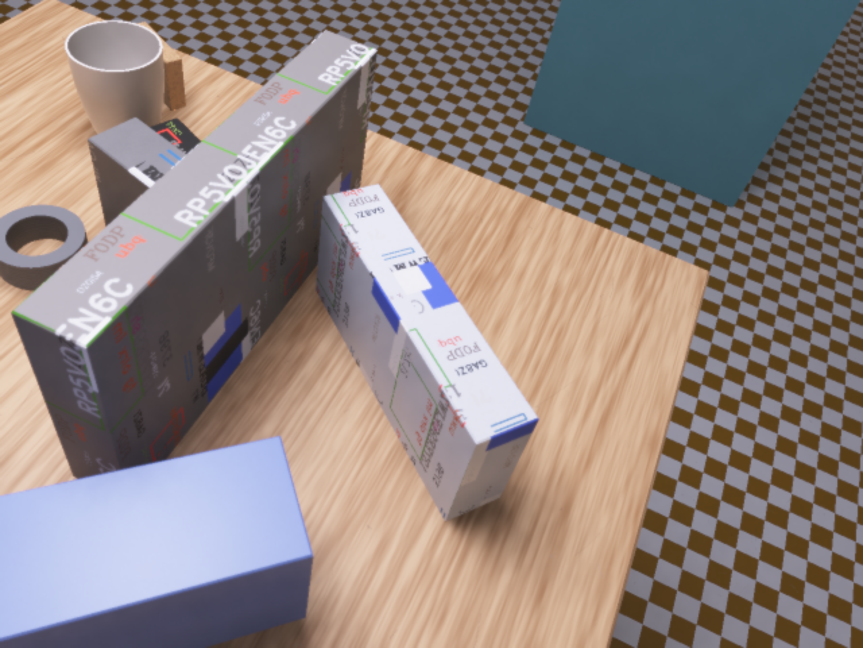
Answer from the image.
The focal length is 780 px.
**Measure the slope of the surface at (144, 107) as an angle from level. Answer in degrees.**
83

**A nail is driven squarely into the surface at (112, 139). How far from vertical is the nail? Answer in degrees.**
0

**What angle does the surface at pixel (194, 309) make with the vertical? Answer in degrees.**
0

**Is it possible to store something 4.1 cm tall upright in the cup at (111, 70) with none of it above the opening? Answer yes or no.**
yes

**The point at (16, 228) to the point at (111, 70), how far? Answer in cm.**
10.8

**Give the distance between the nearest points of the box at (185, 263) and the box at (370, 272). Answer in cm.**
0.9

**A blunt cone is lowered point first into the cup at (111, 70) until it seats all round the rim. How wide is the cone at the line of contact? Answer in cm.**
5.3

